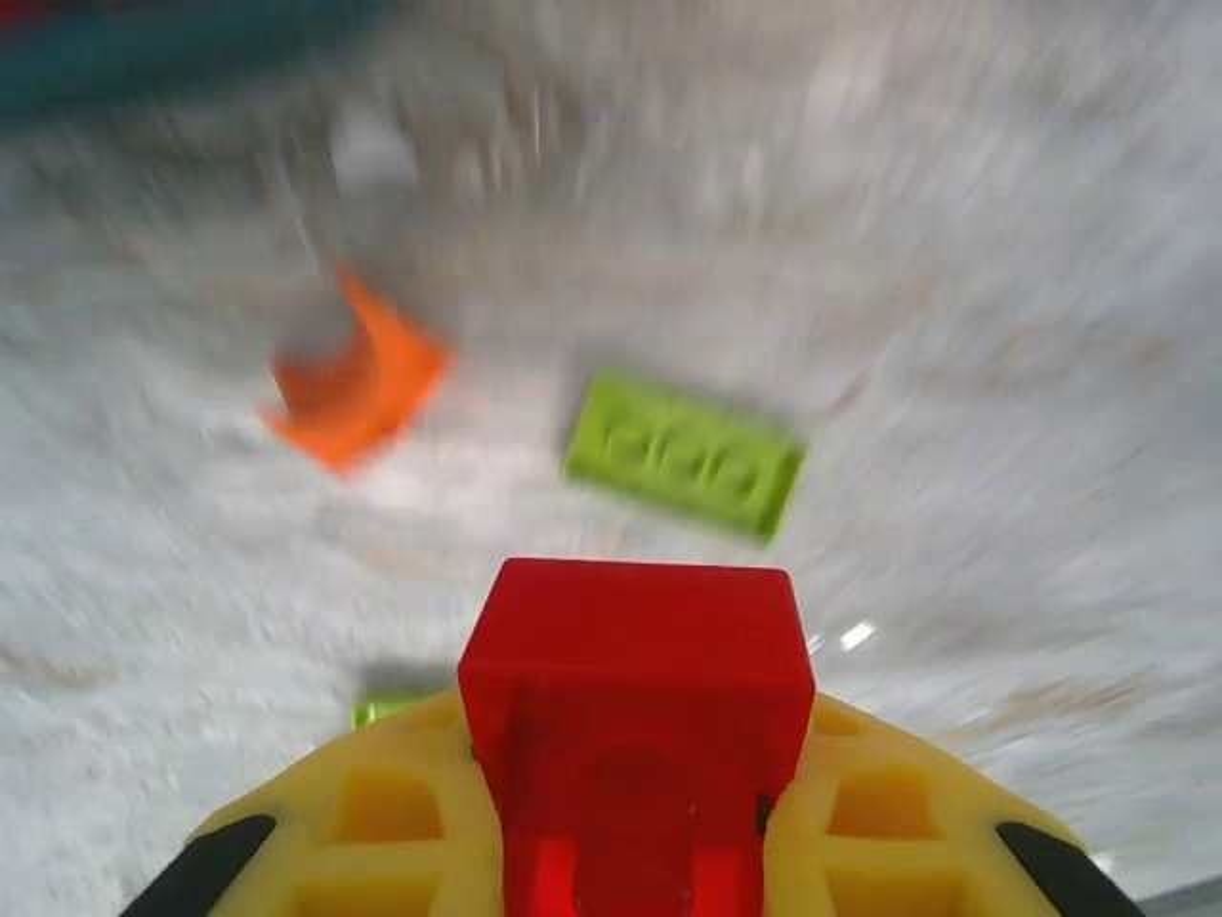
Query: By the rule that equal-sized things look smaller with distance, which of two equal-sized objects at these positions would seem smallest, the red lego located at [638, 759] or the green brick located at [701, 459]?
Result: The green brick
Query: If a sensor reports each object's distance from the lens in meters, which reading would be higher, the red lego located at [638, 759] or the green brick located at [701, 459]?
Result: The green brick
